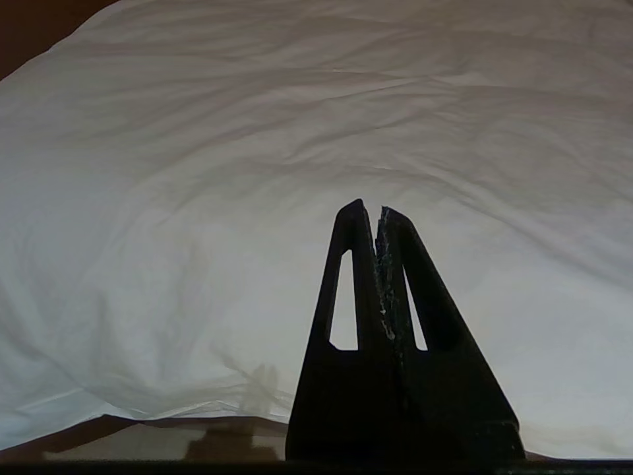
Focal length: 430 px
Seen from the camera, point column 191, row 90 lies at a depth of 590 mm.
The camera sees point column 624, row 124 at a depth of 541 mm.
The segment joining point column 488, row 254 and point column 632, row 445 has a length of 230 mm.
